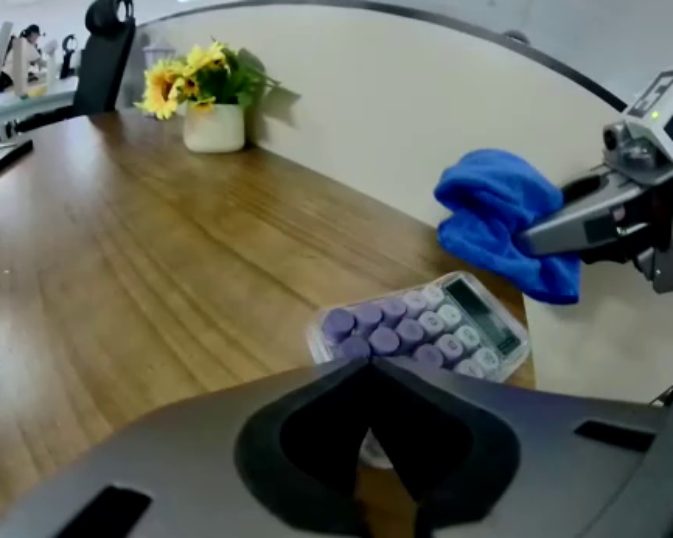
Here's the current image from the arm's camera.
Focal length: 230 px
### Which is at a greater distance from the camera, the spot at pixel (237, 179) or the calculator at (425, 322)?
the spot at pixel (237, 179)

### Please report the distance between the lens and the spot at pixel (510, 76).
17.9 centimetres

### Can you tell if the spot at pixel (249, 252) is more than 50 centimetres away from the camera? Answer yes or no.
no

